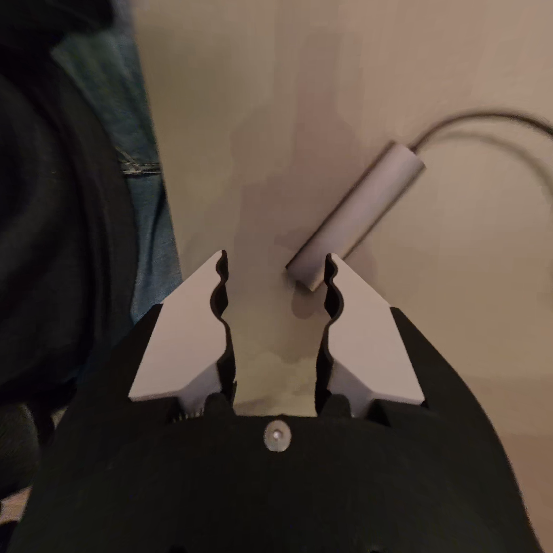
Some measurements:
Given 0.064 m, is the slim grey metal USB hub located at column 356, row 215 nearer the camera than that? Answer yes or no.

no

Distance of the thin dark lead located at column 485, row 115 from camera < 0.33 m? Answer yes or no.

yes

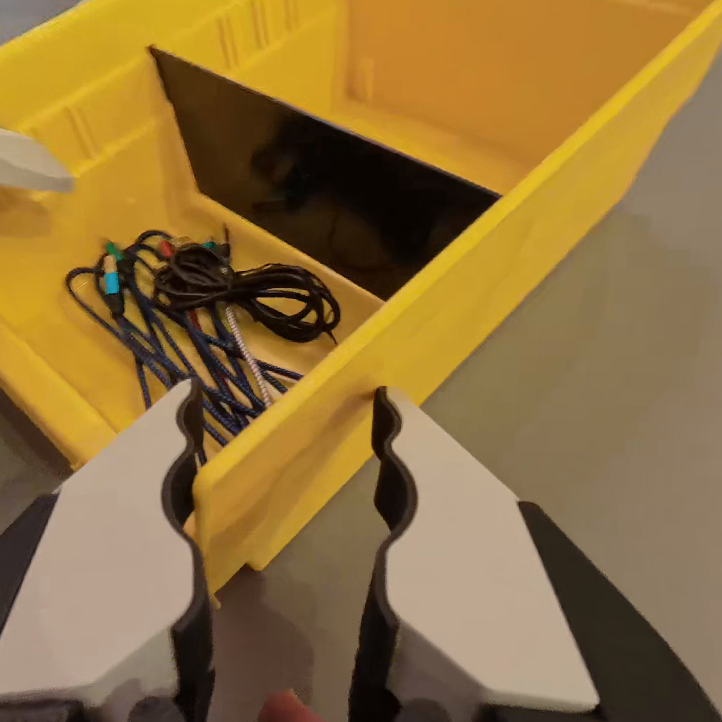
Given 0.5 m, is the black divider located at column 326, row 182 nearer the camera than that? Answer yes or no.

yes

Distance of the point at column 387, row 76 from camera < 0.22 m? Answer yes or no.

no

